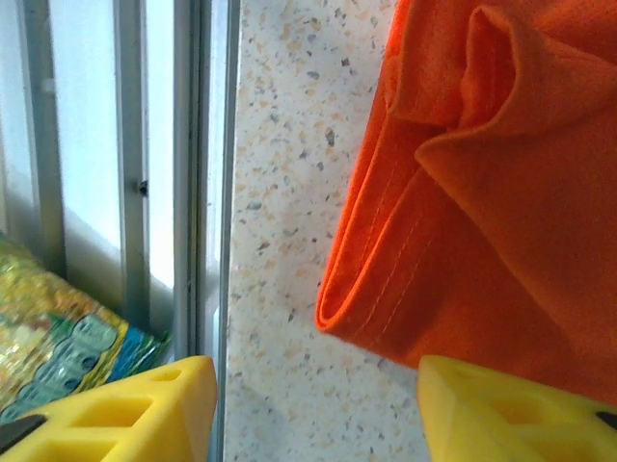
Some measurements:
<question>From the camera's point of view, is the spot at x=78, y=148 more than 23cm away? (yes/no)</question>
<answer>no</answer>
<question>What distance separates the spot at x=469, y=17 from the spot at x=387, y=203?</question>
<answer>roughly 5cm</answer>
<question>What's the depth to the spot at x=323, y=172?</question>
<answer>Roughly 12cm from the viewpoint.</answer>
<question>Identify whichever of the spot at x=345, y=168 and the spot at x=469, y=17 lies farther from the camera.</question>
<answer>My answer is the spot at x=345, y=168.</answer>
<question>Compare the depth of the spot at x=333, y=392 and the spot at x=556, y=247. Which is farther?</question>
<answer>That would be the spot at x=333, y=392.</answer>
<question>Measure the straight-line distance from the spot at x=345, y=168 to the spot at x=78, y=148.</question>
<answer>approx 9cm</answer>
